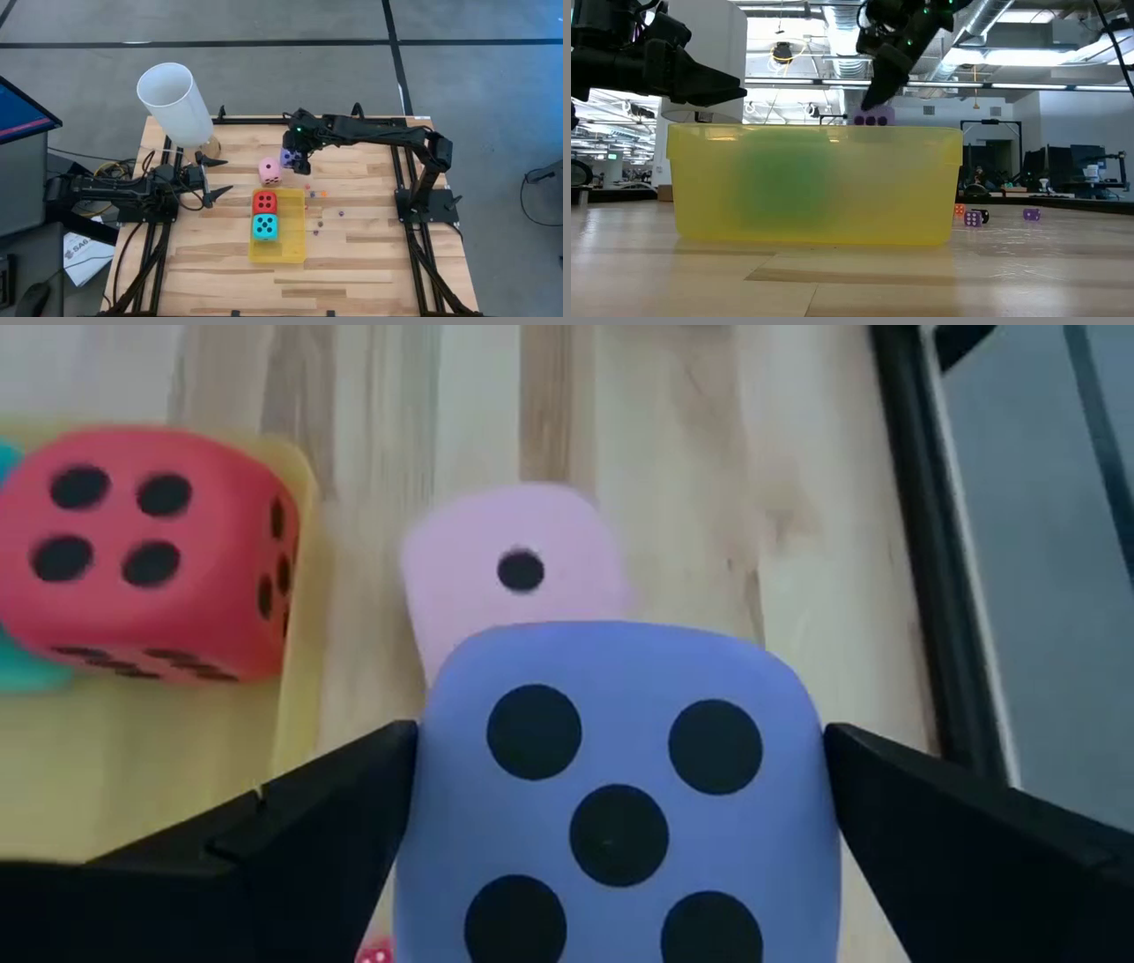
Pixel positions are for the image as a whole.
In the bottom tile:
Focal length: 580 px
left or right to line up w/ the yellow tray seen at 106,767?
left

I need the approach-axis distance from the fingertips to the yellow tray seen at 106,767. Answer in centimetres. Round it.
roughly 11 centimetres

